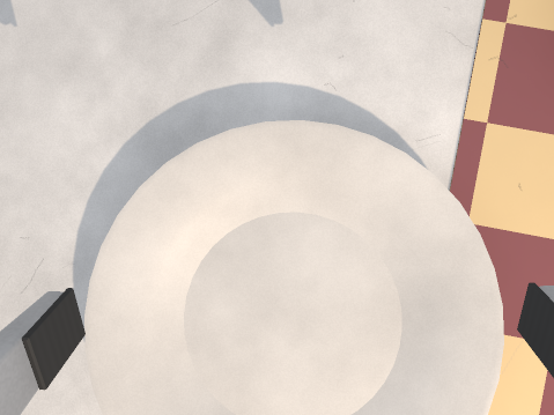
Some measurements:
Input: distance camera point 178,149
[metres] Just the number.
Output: 0.227
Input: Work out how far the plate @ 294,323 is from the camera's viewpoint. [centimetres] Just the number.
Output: 21.0
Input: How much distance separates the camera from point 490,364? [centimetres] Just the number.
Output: 18.4
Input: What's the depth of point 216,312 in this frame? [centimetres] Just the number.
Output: 21.4
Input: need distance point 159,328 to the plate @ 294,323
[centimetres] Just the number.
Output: 6.8
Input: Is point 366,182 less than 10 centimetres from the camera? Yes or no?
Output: no
